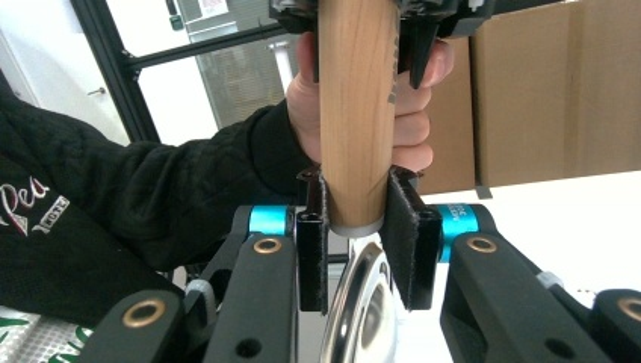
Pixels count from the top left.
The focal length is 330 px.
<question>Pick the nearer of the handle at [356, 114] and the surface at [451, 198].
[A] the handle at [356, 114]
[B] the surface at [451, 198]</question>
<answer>A</answer>
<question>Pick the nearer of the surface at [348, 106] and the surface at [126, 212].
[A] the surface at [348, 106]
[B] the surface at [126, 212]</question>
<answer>A</answer>
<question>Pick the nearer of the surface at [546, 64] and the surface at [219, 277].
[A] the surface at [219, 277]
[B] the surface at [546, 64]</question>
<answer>A</answer>
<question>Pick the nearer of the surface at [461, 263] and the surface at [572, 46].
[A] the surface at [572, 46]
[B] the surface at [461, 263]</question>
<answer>B</answer>
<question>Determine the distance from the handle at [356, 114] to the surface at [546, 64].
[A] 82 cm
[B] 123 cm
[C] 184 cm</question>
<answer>C</answer>
